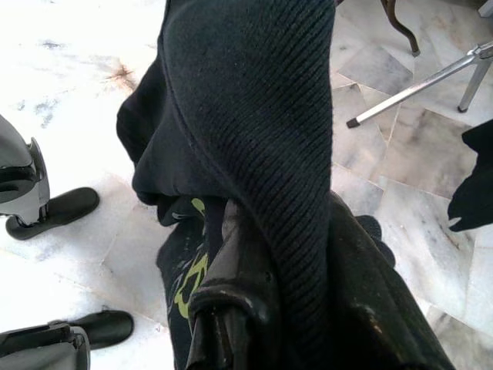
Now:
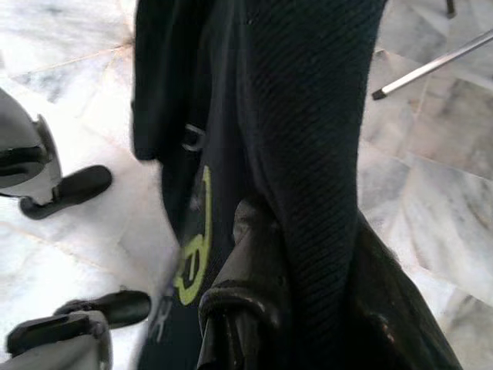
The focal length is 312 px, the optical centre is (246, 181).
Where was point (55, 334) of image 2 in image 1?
[37, 341]
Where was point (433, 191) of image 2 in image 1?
[406, 213]
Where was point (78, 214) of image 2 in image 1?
[64, 235]
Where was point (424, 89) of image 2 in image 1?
[395, 118]
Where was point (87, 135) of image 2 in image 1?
[76, 158]
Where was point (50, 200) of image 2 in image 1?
[36, 221]
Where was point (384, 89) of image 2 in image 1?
[358, 117]
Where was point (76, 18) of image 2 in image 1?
[71, 51]
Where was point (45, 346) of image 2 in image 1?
[26, 352]
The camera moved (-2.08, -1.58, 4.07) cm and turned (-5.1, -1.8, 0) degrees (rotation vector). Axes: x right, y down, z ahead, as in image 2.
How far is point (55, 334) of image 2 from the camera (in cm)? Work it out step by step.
Match in image 1: (37, 341)
Lens distortion: small
Corrected for the turn = (37, 341) rotated by (5.1, 1.8, 0) degrees = (59, 305)
Shift in y = 305 - 334 = -29 px
Pixels from centre = 305 - 181 = 124 px
Depth = (focal length * move down - pixels from centre * move ahead) / shift = (312 * (-1.58) - 124 * 4.07) / (-29) = (-492.96 - 504.68) / (-29) = -997.64 / (-29) = 34.4 cm
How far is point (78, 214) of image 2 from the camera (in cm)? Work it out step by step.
Match in image 1: (64, 235)
Lens distortion: small
Corrected for the turn = (64, 235) rotated by (5.1, 1.8, 0) degrees = (79, 206)
Shift in y = 206 - 214 = -8 px, too small to triangulate
Depth ≈ 68.6 cm
